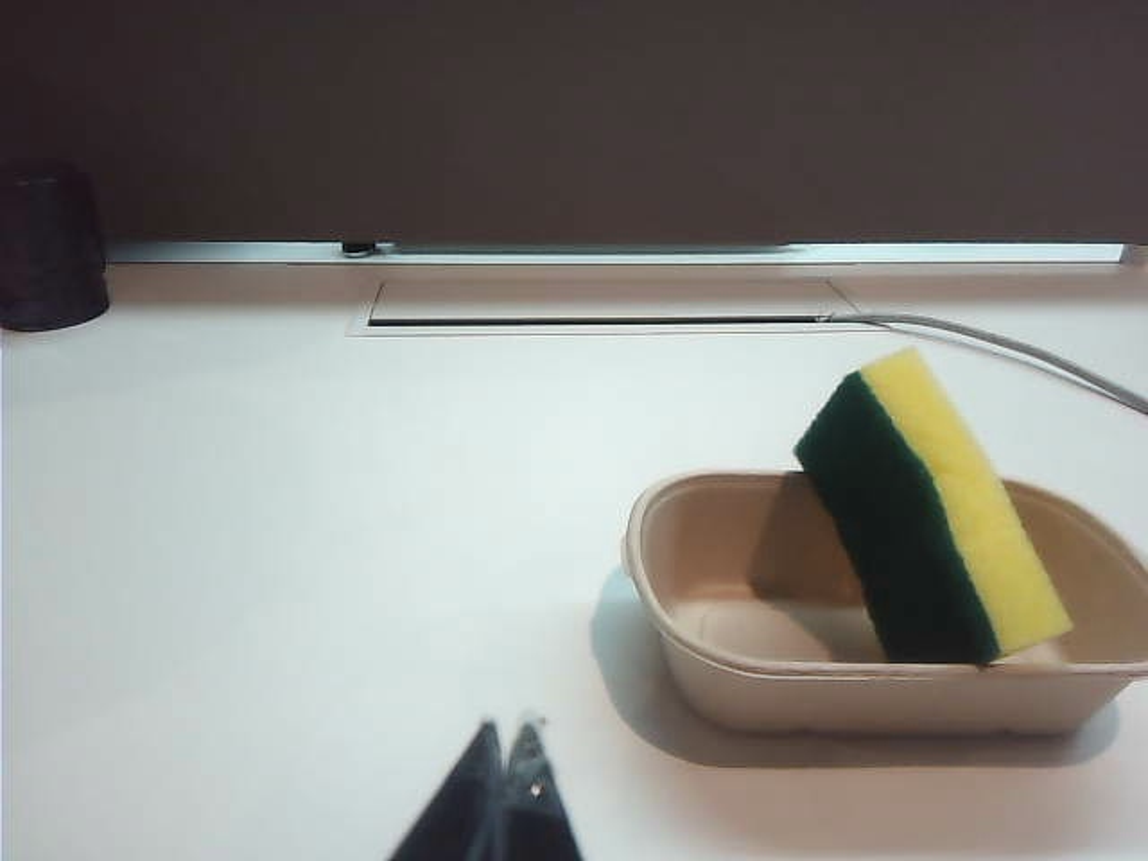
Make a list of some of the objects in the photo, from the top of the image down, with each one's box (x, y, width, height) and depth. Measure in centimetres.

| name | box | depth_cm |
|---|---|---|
| black cylinder | [0, 160, 109, 172] | 54.9 |
| grey cable | [820, 312, 328, 102] | 52.4 |
| yellow green sponge | [796, 350, 275, 314] | 25.8 |
| beige container | [624, 472, 524, 262] | 34.4 |

